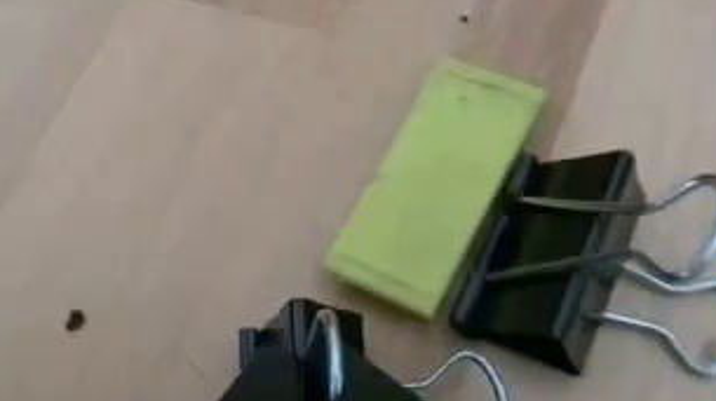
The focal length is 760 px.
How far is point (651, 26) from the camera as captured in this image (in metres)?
0.15

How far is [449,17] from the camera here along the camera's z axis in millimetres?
157

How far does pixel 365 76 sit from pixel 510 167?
0.04m

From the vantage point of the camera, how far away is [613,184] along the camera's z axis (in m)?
0.13

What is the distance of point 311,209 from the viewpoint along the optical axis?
141 mm

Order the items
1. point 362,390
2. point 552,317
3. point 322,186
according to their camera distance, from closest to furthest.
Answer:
point 362,390
point 552,317
point 322,186

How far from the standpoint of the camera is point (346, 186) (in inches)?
5.61

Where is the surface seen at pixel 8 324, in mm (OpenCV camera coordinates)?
(-66, 23, 134)

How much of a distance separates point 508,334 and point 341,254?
3.1cm

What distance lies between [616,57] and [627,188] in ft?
0.10

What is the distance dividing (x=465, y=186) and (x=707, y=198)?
40 millimetres

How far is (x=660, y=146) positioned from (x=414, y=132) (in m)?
0.04

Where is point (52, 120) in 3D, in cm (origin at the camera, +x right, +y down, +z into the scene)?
(-6.4, -1.7, 15.2)

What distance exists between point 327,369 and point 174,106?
0.08 meters

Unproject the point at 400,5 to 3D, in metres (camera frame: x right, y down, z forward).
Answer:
(0.008, -0.039, 0.159)

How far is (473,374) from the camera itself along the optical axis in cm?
12.7

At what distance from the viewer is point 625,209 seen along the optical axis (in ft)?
0.42

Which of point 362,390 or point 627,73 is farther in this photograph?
point 627,73

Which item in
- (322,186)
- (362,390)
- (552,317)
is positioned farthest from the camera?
(322,186)

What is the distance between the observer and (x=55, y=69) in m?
0.16

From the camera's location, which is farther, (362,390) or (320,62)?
(320,62)

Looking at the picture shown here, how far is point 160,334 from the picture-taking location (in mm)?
132

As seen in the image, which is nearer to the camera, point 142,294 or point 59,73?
point 142,294
